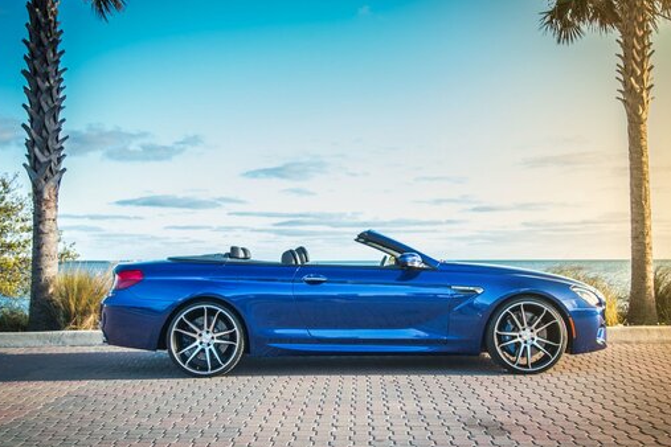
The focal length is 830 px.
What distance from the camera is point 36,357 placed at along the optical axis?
35.6ft

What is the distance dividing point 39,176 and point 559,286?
900 centimetres

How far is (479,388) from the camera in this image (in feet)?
26.0

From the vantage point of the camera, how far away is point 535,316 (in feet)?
28.8

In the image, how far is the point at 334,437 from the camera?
19.5 feet

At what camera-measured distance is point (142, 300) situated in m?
8.76

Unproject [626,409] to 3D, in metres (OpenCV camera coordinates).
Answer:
(2.43, 1.55, 6.94)

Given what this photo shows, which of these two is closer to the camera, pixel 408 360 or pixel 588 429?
pixel 588 429

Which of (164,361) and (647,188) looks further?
(647,188)

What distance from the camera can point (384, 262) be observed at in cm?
892

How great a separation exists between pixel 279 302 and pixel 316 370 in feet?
3.34

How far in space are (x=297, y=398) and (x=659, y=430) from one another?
9.98 ft

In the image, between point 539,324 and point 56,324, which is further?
point 56,324

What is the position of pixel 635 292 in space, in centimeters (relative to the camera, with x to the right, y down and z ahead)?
(500, 116, 1383)

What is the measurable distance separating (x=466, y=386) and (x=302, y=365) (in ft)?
7.43

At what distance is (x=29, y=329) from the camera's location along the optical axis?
529 inches

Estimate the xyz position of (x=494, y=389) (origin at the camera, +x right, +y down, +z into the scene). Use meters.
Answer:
(1.50, 1.57, 7.85)

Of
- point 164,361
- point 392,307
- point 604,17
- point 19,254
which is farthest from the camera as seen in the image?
point 19,254

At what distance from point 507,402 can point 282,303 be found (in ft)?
8.48

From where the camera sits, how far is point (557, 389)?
7.87 meters

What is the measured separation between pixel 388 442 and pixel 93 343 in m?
7.54

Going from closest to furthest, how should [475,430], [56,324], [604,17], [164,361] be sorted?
[475,430], [164,361], [56,324], [604,17]

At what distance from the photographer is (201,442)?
5.83m
